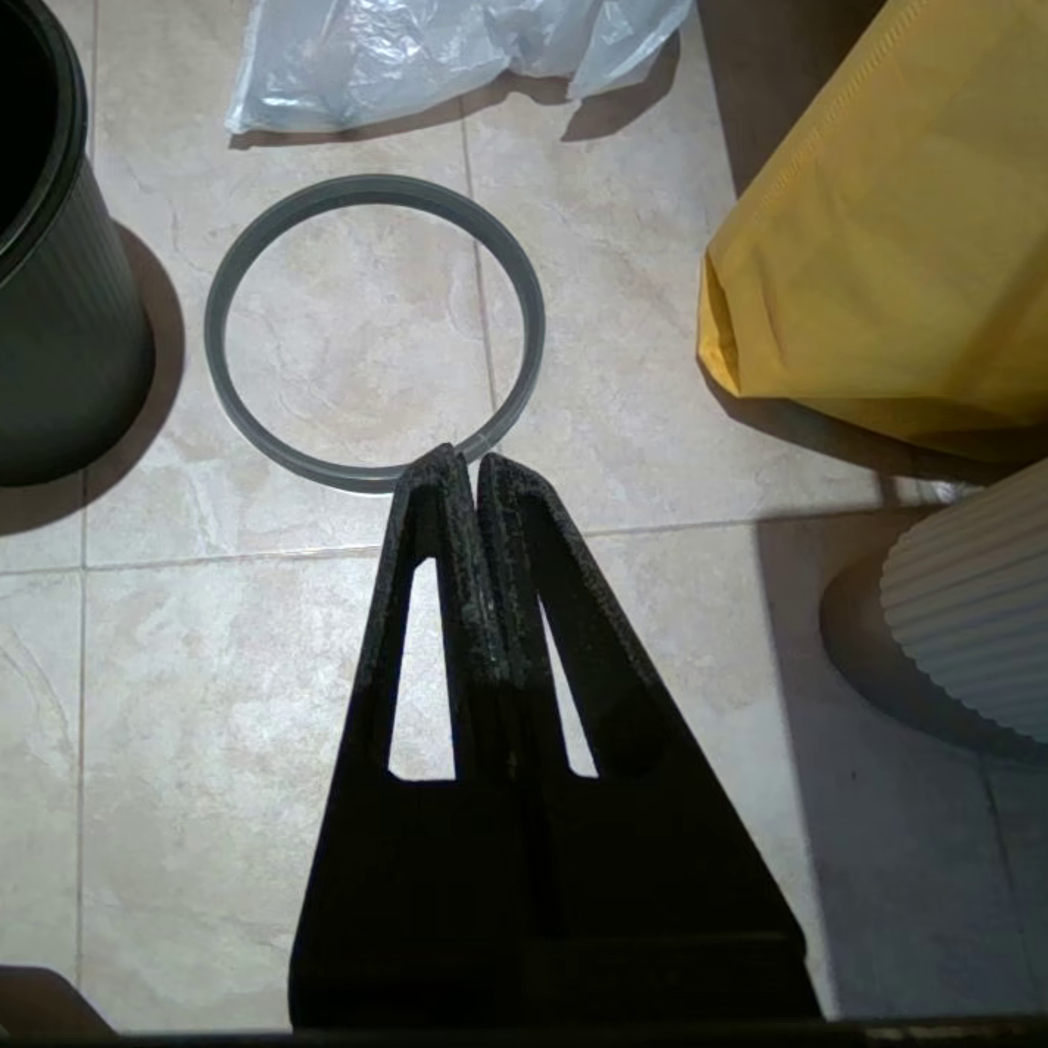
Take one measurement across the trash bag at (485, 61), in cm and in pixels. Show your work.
True size ≈ 31.1 cm
Endpoints: (243, 61), (652, 61)
Size in pixels = 652 - 243 = 409 px
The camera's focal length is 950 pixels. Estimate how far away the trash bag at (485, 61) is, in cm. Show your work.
Depth = focal length · true size / size in pixels = 950 · 31.1 / 409 = 72.2 cm
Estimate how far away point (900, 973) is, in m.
0.608
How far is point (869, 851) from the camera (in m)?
0.628
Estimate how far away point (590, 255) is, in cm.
74.3
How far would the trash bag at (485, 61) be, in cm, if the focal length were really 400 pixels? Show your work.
Depth = focal length · true size / size in pixels = 400 · 31.1 / 409 = 30.4 cm
